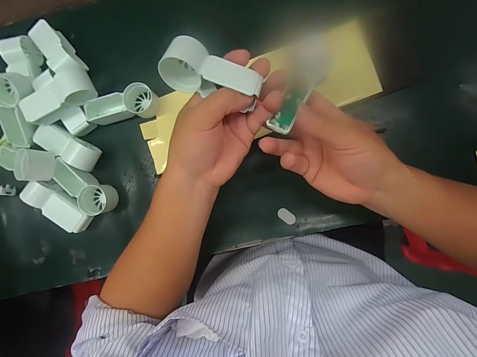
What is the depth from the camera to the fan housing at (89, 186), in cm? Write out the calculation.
Opposite edges: (54, 170), (115, 207)
True size across the view ≈ 9.8 cm
Apparent size = √((115 − 54)² + (207 − 170)²) = 71 px
Focal length ≈ 250 px
Distance from the camera = focal length × true size ÷ apparent size = 250 × 9.8 ÷ 71 = 34.5 cm
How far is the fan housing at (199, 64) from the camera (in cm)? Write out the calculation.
Opposite edges: (167, 46), (258, 96)
True size across the view ≈ 9.6 cm
Apparent size = √((258 − 167)² + (96 − 46)²) = 104 px
Distance from the camera = focal length × true size ÷ apparent size = 250 × 9.6 ÷ 104 = 23.1 cm
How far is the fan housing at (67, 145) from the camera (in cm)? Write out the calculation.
Opposite edges: (36, 130), (96, 163)
True size across the view ≈ 9.5 cm
Apparent size = √((96 − 36)² + (163 − 130)²) = 68 px
Distance from the camera = focal length × true size ÷ apparent size = 250 × 9.5 ÷ 68 = 34.9 cm
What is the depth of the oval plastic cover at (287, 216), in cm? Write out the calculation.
Opposite edges: (278, 210), (295, 222)
True size across the view ≈ 2.9 cm
Apparent size = √((295 − 278)² + (222 − 210)²) = 21 px
Distance from the camera = focal length × true size ÷ apparent size = 250 × 2.9 ÷ 21 = 34.5 cm
